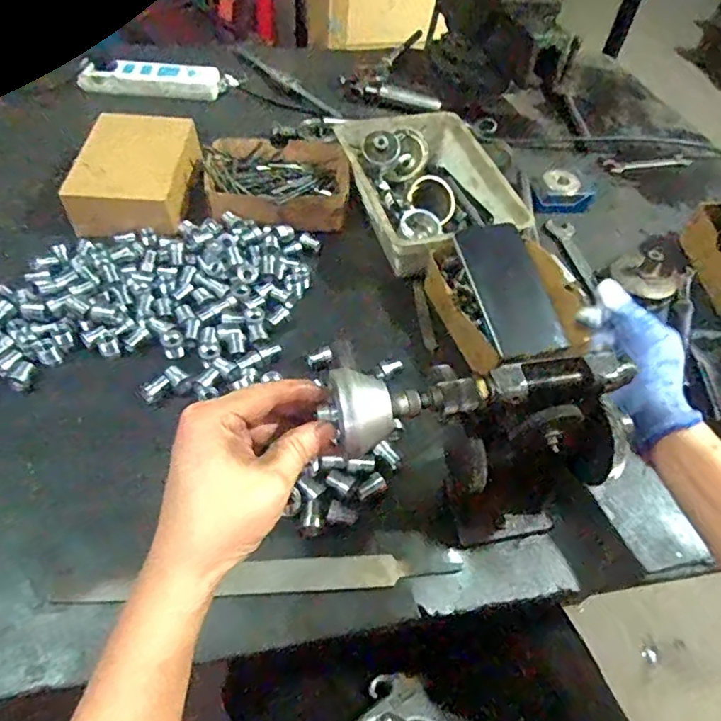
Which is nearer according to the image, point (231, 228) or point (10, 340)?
point (10, 340)

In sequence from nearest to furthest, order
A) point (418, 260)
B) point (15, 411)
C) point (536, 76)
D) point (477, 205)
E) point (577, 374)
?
point (577, 374)
point (15, 411)
point (418, 260)
point (477, 205)
point (536, 76)

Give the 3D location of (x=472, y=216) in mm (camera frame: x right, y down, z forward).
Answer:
(139, -178, 680)

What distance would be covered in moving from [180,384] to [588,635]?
2.988 feet

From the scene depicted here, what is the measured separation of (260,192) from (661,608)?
1010 mm

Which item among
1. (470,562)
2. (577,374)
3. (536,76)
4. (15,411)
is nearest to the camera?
(577,374)

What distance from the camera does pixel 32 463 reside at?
0.46 m

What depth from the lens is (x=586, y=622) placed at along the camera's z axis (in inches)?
40.43

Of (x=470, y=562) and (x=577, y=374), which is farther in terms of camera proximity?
(x=470, y=562)

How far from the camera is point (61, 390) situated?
0.51 metres

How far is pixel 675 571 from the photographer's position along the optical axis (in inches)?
18.18

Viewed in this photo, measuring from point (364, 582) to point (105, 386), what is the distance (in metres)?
0.30

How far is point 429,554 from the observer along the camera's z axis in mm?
441

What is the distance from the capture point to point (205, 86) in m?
0.85

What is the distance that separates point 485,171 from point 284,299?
1.011 ft

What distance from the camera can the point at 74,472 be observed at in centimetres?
45.8

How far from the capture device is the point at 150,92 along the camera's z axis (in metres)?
0.84

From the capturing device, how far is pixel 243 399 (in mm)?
288

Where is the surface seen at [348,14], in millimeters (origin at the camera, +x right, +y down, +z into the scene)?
(-43, -1265, 2007)

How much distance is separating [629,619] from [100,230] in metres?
1.09

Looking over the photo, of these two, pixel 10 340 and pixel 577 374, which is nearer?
pixel 577 374

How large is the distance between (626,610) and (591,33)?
1328 mm

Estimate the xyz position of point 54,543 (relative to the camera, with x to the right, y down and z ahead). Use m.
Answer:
(-0.233, 0.140, 0.418)
